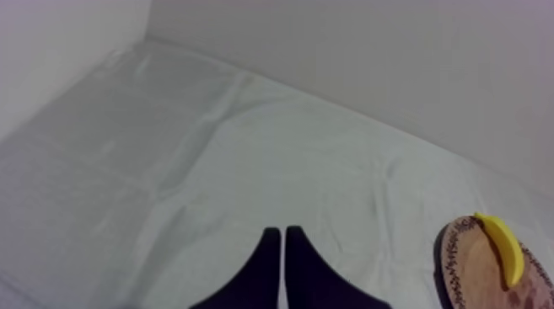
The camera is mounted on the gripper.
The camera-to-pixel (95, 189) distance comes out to 33.5 centimetres.
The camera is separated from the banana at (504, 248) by 41.4 centimetres.
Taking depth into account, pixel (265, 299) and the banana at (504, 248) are 51.8 centimetres apart.
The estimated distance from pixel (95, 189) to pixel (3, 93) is 19.7 centimetres.
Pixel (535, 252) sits 48.3 centimetres from the camera.
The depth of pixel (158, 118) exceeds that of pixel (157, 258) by 17.5 centimetres.
